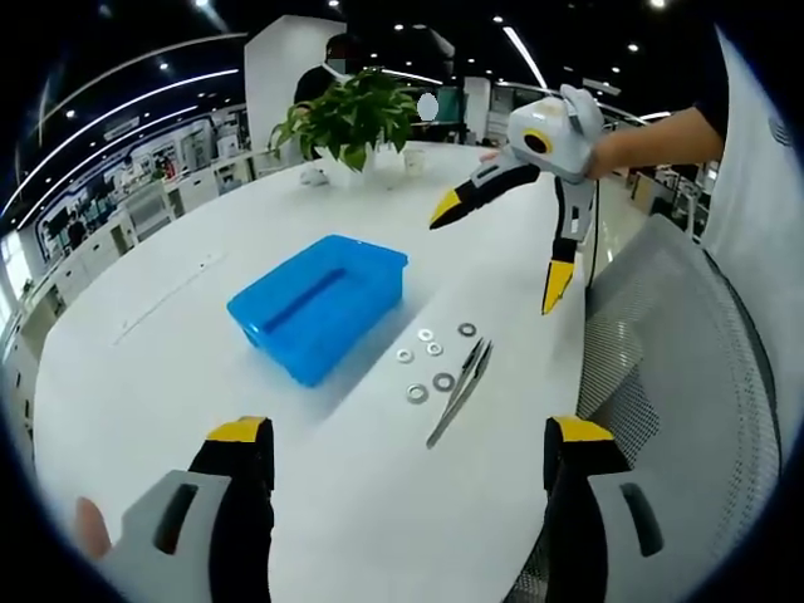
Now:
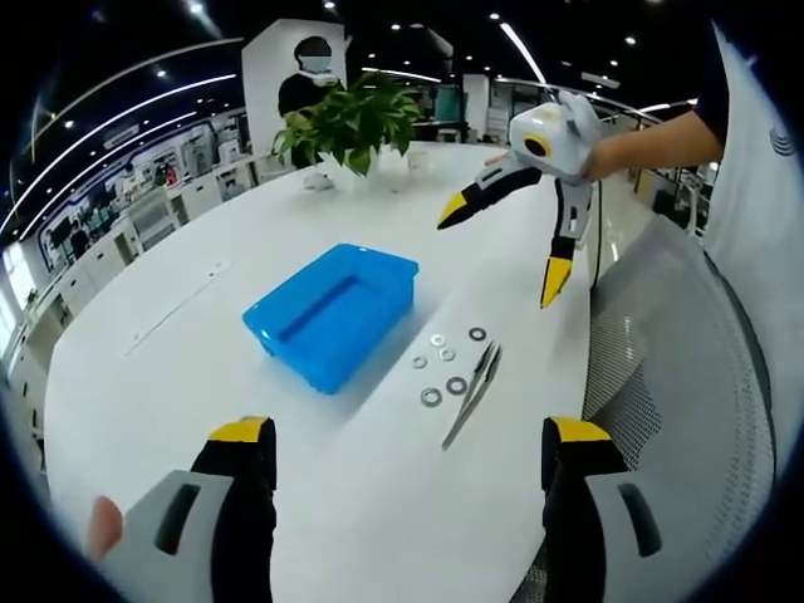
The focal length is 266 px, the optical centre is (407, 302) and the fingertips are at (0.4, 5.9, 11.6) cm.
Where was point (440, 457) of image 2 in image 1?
[426, 455]
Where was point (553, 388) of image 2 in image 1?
[548, 388]
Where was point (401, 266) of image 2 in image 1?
[390, 259]
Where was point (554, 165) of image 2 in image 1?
[555, 162]
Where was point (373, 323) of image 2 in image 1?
[358, 314]
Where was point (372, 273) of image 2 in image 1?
[360, 265]
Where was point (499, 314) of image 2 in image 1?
[492, 312]
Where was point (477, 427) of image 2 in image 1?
[464, 425]
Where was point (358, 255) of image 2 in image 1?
[347, 247]
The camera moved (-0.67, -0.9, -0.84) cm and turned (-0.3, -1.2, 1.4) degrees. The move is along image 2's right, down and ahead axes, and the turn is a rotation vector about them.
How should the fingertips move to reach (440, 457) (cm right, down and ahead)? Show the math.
Same point in image 1: (426, 455)
Lens distortion: too large to triangulate
Depth: about 18.3 cm
Right of the camera: about 2.6 cm
Down from the camera: about 12.2 cm
Offset = (right, down, depth) - fingertips = (2.6, 12.2, 18.3) - (0.4, 5.9, 11.6) = (2.2, 6.3, 6.7) cm
Between the fingers? no
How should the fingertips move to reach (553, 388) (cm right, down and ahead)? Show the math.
Same point in image 1: (548, 388)
Lens distortion: too large to triangulate
Depth: about 22.1 cm
Right of the camera: about 14.3 cm
Down from the camera: about 8.4 cm
Offset = (right, down, depth) - fingertips = (14.3, 8.4, 22.1) - (0.4, 5.9, 11.6) = (13.9, 2.5, 10.5) cm
Between the fingers? no
